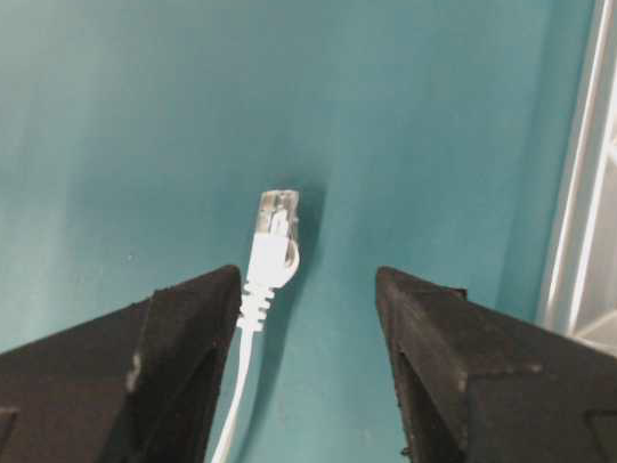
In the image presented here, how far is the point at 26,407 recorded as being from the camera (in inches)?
3.02

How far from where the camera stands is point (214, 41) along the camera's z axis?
0.21 metres

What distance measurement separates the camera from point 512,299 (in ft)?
0.68

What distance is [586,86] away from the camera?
0.20m

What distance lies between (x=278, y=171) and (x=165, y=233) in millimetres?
37

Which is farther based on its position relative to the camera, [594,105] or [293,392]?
[293,392]

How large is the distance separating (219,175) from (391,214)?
5.1 centimetres

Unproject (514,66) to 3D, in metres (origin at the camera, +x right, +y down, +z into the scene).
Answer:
(0.059, -0.047, 0.211)

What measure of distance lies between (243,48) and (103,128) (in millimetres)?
46

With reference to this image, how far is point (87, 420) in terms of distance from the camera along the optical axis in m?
0.07

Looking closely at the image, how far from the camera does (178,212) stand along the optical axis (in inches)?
8.40

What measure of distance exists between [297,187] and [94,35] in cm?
7.4

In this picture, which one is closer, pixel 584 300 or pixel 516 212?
pixel 584 300

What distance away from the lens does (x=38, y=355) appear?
89mm

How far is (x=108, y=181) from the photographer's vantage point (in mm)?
215

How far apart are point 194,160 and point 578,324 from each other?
113 millimetres

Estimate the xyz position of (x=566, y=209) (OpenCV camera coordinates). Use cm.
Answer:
(6.9, -0.6, 19.7)

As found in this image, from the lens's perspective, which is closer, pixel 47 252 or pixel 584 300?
pixel 584 300

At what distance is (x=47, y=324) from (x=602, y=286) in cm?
15.1

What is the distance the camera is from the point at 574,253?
0.18m

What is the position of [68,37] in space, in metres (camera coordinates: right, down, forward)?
(-0.069, -0.056, 0.217)
